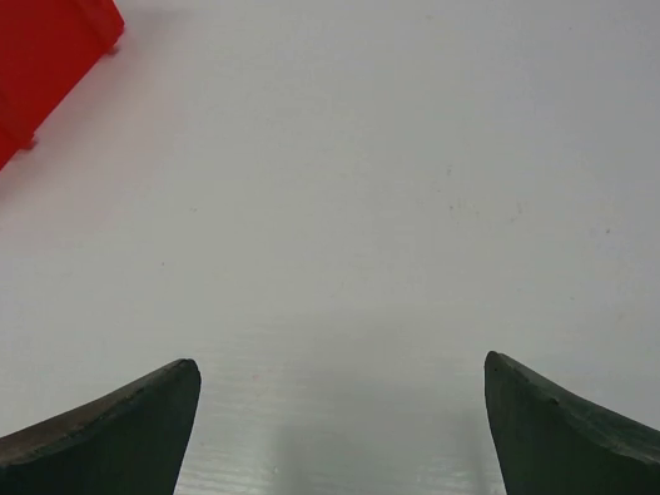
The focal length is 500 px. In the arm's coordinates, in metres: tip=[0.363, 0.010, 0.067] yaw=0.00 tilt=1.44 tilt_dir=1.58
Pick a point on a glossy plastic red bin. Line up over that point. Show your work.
Glossy plastic red bin: at (21, 50)
Going straight down, the gripper lands at: (360, 423)
Offset right in the image ~ -0.185 m
Offset up in the image ~ 0.208 m
Image right, in the arm's axes = (cos(yaw), sin(yaw)) = (cos(0.00), sin(0.00)) = (1.000, 0.000)
Image up, in the arm's axes = (-sin(yaw), cos(yaw)) = (0.000, 1.000)
Move = offset right * image right + offset up * image up = -0.185 * (1.000, 0.000) + 0.208 * (0.000, 1.000) = (-0.185, 0.208) m
Target = tip + move = (0.363, 0.010) + (-0.185, 0.208) = (0.178, 0.218) m
Distance to move = sqrt((-0.185)**2 + 0.208**2) = 0.278 m
Lined up to begin with (within 0.02 m)? 0.278 >= 0.02, so no
